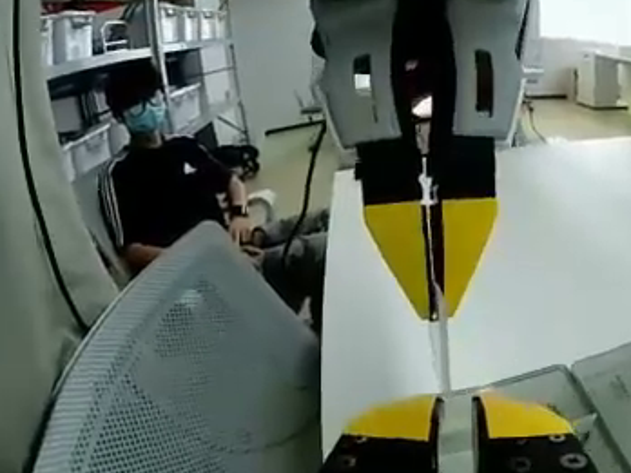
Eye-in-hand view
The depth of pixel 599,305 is 31.1 centimetres.
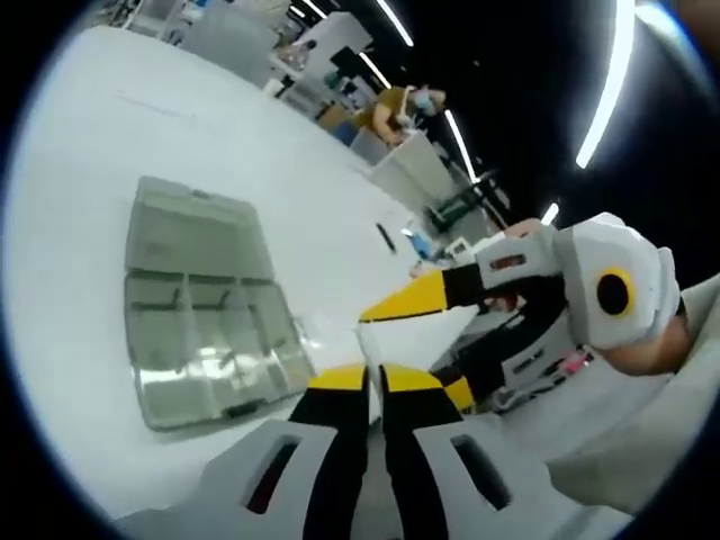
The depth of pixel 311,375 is 19.9 centimetres.
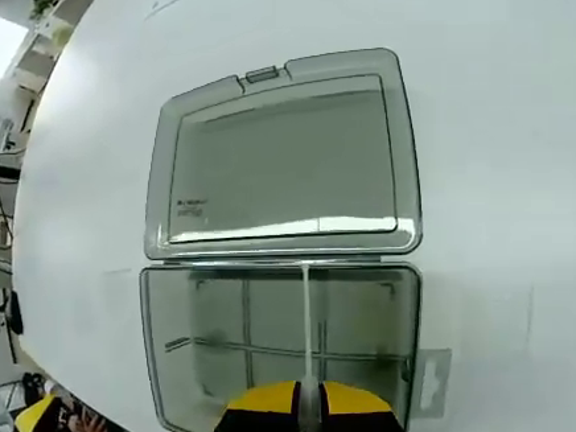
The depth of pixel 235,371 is 17.6 centimetres.
